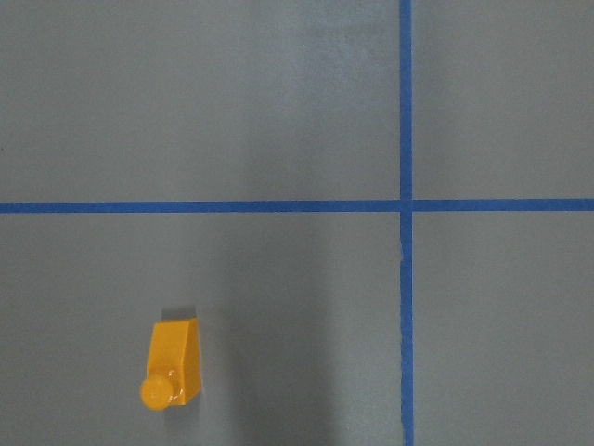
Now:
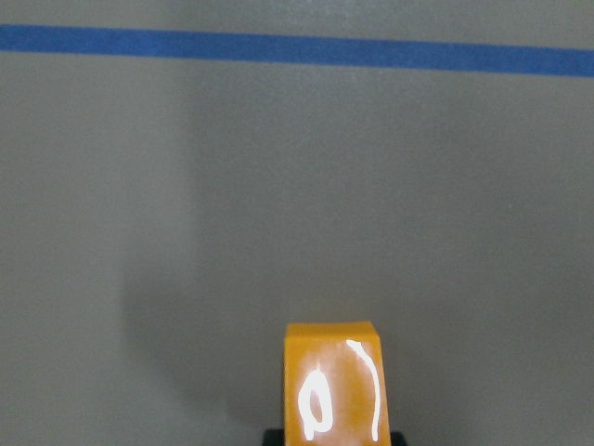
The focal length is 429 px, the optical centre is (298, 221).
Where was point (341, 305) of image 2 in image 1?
[184, 311]
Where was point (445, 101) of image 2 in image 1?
[223, 225]
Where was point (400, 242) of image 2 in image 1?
[207, 284]
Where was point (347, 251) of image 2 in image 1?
[186, 288]
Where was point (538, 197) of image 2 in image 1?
[263, 263]
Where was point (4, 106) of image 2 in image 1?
[52, 235]
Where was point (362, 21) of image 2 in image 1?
[189, 194]
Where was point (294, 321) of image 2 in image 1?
[166, 319]
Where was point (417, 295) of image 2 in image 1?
[215, 306]
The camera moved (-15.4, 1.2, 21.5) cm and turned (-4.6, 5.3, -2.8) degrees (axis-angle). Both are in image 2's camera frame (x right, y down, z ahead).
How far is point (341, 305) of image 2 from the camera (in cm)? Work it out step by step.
Match in image 1: (184, 311)
Lens distortion: small
Corrected for the turn = (184, 311) rotated by (4.6, -5.3, 2.8) degrees = (139, 271)
Parallax in x = 139 - 341 = -202 px
Pixels from centre = 139 - 298 = -159 px
Depth = (focal length * move right - pixels from centre * move ahead) / parallax = (429 * (-15.4) - (-159) * 21.5) / (-202) = (-6606.6 - (-3418.5)) / (-202) = -3188.1 / (-202) = 15.8 cm
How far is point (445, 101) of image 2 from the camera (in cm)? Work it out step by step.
Match in image 1: (223, 225)
Lens distortion: small
Corrected for the turn = (223, 225) rotated by (4.6, -5.3, 2.8) degrees = (182, 185)
Parallax in x = 182 - 445 = -263 px
Pixels from centre = 182 - 298 = -116 px
Depth = (focal length * move right - pixels from centre * move ahead) / parallax = (429 * (-15.4) - (-116) * 21.5) / (-263) = (-6606.6 - (-2494)) / (-263) = -4112.6 / (-263) = 15.6 cm
